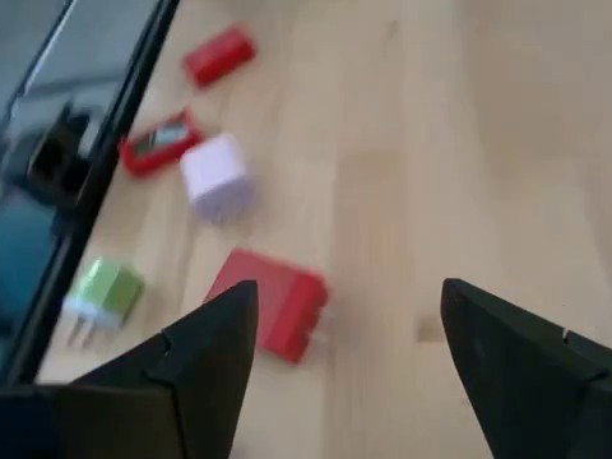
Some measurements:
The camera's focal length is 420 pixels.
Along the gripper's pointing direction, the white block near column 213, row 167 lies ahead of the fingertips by 17.1 centimetres.
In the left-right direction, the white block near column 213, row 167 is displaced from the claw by 7.8 centimetres left.
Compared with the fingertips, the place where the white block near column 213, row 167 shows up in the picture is higher.
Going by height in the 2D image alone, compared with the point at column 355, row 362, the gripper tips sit higher.
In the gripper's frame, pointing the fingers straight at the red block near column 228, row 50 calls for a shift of 8.5 centimetres left and 7.3 centimetres up.
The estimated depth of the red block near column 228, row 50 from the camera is 35.2 centimetres.
